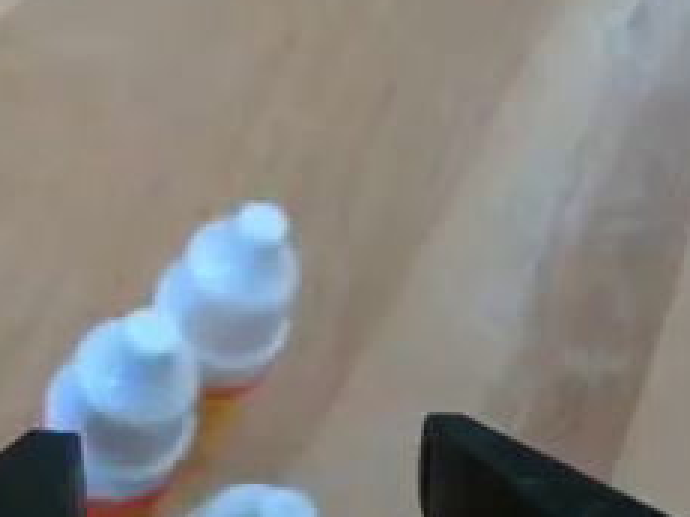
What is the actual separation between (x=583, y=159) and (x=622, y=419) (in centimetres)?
6.4

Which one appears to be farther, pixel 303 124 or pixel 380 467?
pixel 303 124

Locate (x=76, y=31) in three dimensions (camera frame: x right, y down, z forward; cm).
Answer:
(-5.5, -4.6, 19.0)

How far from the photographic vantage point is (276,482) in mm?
148

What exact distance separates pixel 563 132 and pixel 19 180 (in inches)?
4.79

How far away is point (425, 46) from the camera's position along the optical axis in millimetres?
227

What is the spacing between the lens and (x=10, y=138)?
16.8 cm

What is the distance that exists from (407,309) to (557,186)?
5.3 centimetres

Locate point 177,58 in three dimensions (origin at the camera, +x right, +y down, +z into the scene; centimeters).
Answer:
(-3.5, -4.1, 19.6)

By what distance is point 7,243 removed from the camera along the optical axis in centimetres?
15.4

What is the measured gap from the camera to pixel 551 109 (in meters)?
0.229

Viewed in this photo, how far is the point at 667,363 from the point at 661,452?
0.021m

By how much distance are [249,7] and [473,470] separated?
0.145 meters

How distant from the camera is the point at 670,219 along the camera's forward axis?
0.723ft

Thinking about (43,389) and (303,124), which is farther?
(303,124)

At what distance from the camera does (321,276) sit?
17.6cm

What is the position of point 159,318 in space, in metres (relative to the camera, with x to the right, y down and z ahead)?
(-0.020, 0.006, 0.101)

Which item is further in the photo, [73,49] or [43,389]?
[73,49]

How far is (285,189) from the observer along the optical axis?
0.607ft

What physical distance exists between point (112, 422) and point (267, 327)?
0.024 metres

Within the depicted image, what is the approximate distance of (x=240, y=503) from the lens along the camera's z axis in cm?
9.7
